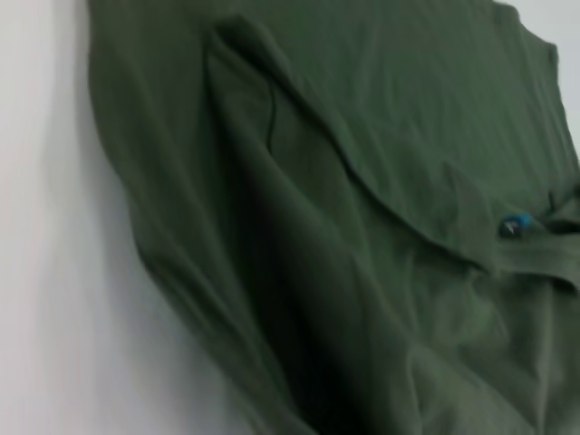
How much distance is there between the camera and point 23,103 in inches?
7.08

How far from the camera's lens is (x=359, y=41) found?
33.2cm

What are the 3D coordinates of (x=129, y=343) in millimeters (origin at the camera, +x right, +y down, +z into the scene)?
(-51, 41, 184)

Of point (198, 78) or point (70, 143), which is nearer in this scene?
point (70, 143)

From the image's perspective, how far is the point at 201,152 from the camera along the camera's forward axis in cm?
22.1

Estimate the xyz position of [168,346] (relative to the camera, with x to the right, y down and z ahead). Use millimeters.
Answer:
(-40, 44, 194)

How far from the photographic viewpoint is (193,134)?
22.1 centimetres

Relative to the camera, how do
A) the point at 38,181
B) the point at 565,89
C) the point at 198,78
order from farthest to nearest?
the point at 565,89, the point at 198,78, the point at 38,181

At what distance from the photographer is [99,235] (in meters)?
0.186

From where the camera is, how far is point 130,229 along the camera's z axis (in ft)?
0.645

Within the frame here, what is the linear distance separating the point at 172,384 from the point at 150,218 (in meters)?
0.058

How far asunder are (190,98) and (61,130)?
2.24 inches

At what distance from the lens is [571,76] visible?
61.8 cm

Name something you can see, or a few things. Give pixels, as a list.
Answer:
- shirt (363, 181)

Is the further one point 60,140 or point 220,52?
point 220,52

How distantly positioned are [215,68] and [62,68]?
6.6 cm

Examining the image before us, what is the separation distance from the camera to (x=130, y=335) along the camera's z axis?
186 millimetres

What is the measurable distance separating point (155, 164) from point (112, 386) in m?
0.079
